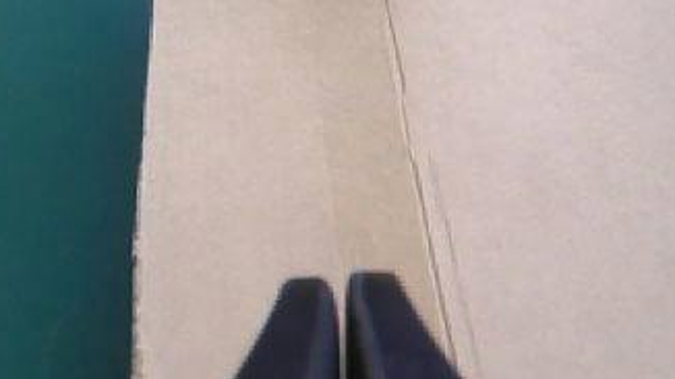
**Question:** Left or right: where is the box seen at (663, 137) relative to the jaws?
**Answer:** right

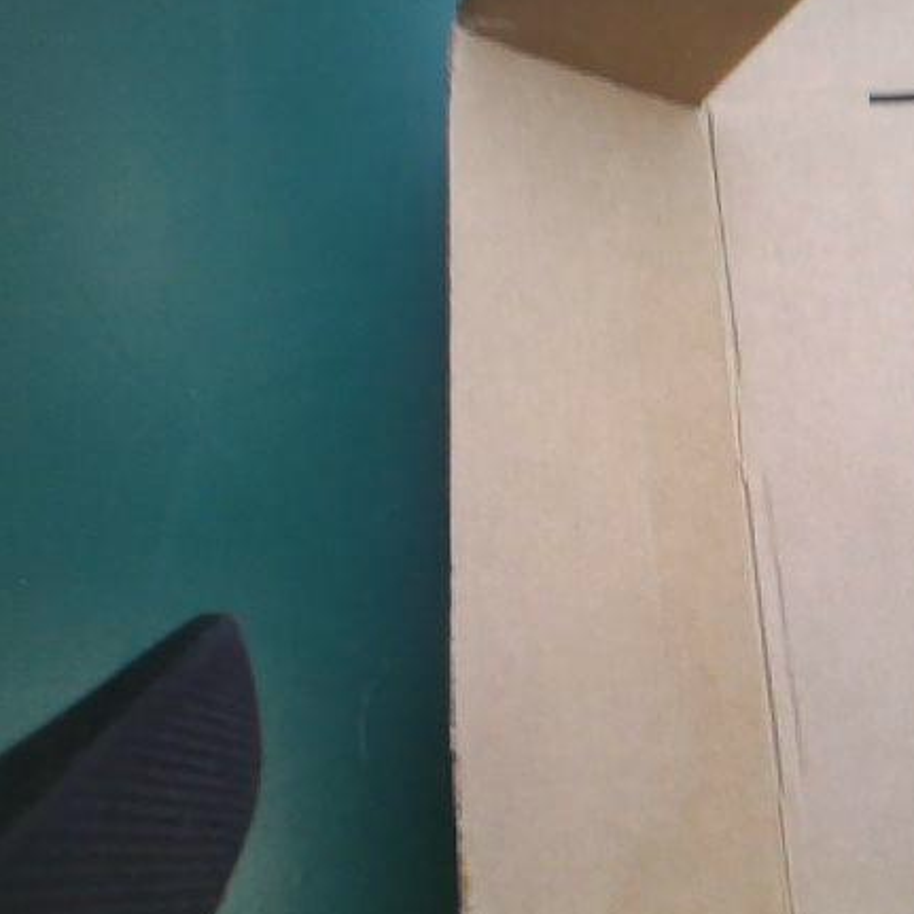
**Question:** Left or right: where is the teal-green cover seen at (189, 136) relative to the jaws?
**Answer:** left

